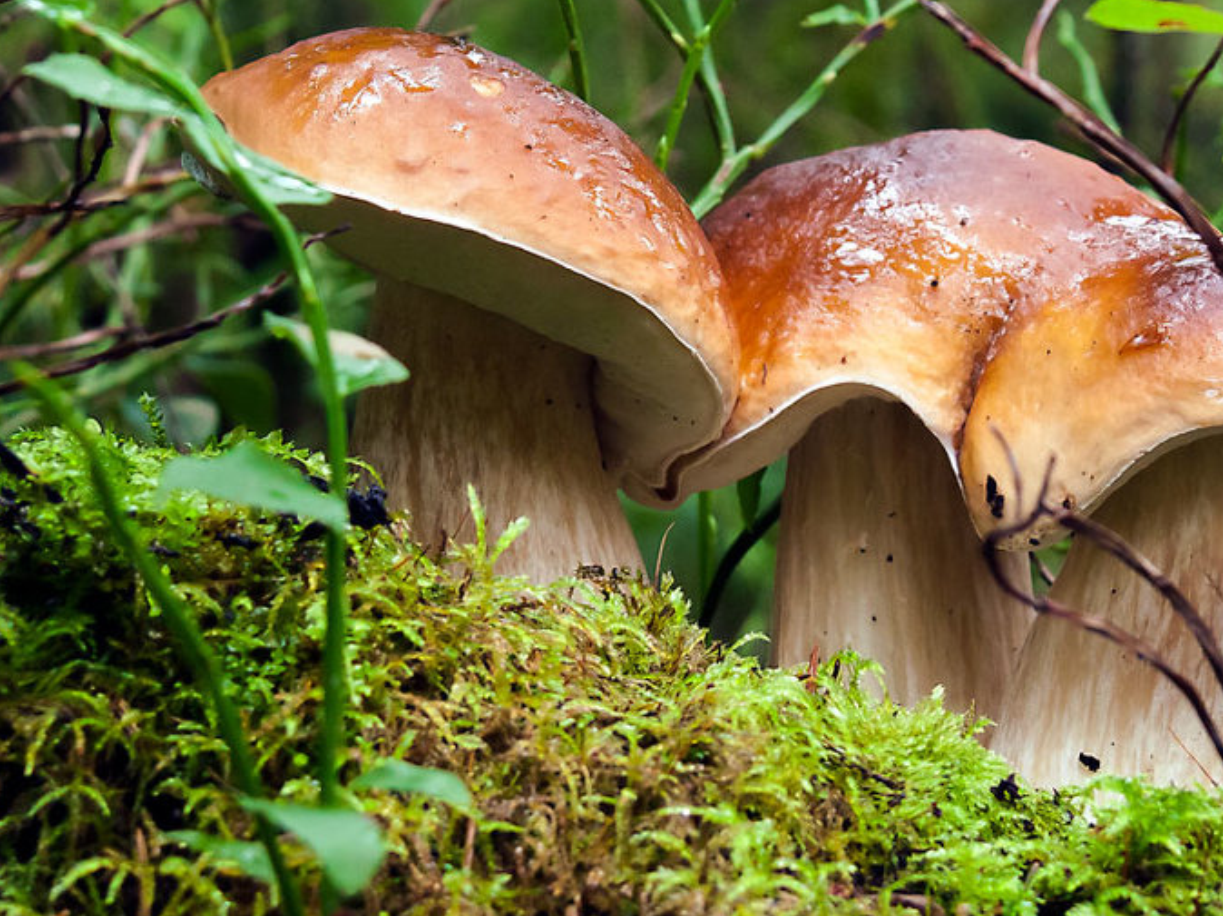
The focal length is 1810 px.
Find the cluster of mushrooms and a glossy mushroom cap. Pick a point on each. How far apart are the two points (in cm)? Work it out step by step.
Cluster of mushrooms: at (822, 369), depth ~ 34.8 cm
Glossy mushroom cap: at (507, 216), depth ~ 31.1 cm
Gap across the image ~ 6.0 cm
Depth gap = 34.8 - 31.1 = 3.7 cm
Straight-line distance = sqrt(gap across the image**2 + depth gap**2) = sqrt(6.0**2 + 3.7**2) = 7.0 cm
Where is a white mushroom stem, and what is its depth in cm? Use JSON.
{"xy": [1115, 682], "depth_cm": 36.6}
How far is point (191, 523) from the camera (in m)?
0.303
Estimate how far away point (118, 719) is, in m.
0.280
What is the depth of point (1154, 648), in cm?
37.2
